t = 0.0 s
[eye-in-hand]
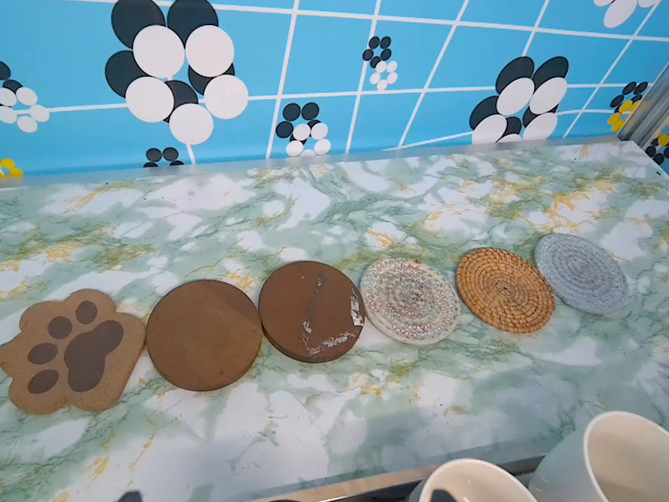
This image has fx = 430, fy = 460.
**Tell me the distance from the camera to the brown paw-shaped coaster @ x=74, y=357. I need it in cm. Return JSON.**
{"estimate_cm": 39.1}

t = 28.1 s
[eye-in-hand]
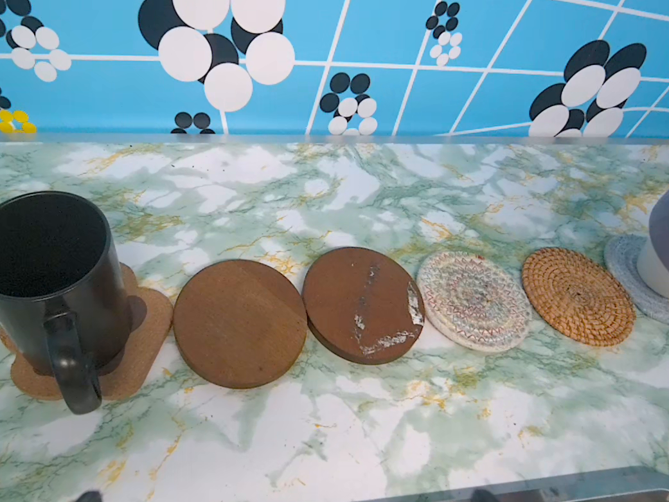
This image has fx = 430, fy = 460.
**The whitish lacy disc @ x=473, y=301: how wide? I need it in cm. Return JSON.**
{"estimate_cm": 10.5}

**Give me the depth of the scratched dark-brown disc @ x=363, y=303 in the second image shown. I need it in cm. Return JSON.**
{"estimate_cm": 37.7}

